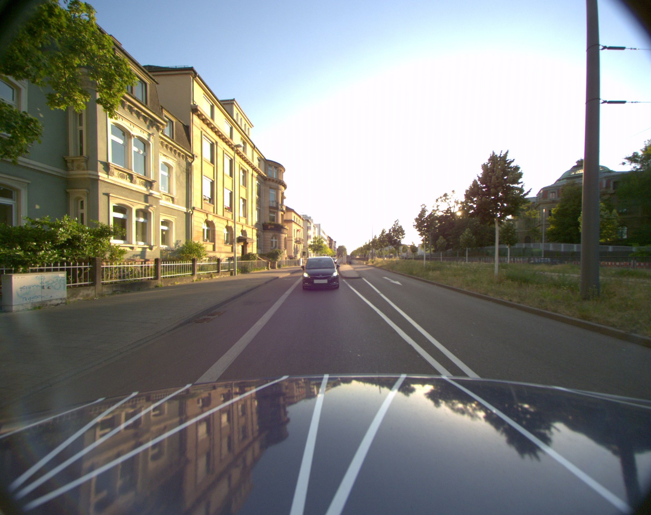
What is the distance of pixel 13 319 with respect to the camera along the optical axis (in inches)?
225

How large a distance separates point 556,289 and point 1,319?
662 inches

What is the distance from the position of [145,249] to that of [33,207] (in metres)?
4.20

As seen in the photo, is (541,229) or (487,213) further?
(541,229)

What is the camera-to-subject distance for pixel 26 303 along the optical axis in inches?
238

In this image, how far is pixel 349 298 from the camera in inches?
361

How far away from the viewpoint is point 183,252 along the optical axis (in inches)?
650

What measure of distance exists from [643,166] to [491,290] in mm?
69316

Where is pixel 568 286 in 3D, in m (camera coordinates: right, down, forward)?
(8.77, 0.97, 8.31)

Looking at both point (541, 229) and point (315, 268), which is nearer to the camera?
point (315, 268)

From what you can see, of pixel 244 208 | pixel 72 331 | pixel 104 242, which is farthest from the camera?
pixel 244 208

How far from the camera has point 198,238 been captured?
1923 cm

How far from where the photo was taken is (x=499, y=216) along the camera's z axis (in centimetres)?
1077

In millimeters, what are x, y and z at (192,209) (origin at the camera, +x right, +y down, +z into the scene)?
(-10838, -4048, 18494)

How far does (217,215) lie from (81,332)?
60.0 ft

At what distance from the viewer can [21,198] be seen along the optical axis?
8800mm

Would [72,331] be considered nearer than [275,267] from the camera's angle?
Yes

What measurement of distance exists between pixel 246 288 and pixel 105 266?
5.67m

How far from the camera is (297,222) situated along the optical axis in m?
56.6

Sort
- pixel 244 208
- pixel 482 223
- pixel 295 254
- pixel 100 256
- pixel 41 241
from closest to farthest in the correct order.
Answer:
1. pixel 41 241
2. pixel 100 256
3. pixel 482 223
4. pixel 244 208
5. pixel 295 254

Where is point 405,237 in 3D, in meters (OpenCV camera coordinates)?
(10.40, -2.93, 30.17)

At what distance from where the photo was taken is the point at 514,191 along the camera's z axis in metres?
9.83

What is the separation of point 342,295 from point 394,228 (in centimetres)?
2228
